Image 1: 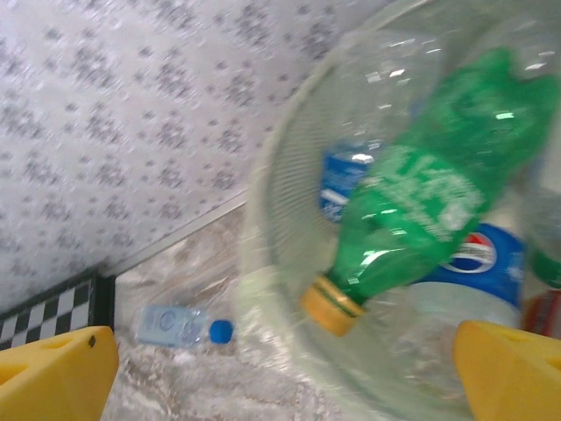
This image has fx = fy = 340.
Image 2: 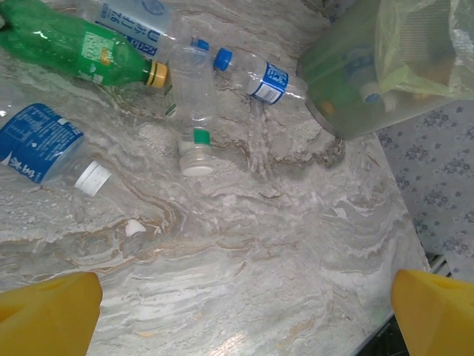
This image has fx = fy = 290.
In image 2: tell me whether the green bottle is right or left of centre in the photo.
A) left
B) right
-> A
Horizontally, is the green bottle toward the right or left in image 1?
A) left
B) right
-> B
